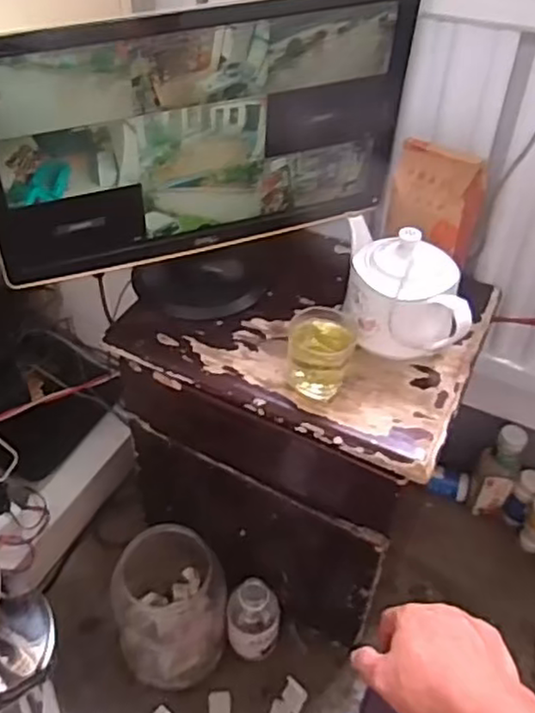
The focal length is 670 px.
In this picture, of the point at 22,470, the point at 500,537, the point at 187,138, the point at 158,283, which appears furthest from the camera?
the point at 500,537

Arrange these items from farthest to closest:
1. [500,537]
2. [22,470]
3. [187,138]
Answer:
[500,537], [22,470], [187,138]

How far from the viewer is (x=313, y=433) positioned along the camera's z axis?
73.2 centimetres

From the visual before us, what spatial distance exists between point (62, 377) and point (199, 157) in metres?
0.596

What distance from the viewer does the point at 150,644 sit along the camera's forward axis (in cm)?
101.2

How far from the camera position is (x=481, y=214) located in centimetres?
84.2

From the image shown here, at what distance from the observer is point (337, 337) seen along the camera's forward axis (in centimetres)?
75.5

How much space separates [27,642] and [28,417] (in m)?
0.469

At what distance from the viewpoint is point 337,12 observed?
67.1cm

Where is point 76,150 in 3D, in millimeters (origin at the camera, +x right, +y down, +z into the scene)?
(-201, -217, 675)

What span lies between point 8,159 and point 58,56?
120 mm

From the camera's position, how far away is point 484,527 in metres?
1.231

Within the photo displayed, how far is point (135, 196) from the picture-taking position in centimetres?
74.2

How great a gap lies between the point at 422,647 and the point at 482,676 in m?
0.046

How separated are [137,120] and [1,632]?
556mm

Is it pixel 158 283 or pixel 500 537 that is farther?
pixel 500 537

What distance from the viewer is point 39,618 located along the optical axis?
2.508 ft

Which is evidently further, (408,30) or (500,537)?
(500,537)

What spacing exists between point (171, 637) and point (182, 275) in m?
0.507

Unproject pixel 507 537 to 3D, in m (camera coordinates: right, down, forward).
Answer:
(0.406, 0.303, 1.227)

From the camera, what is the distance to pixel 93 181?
70.3 centimetres

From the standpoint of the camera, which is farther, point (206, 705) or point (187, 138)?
point (206, 705)

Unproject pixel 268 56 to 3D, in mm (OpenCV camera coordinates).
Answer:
(2, -316, 680)
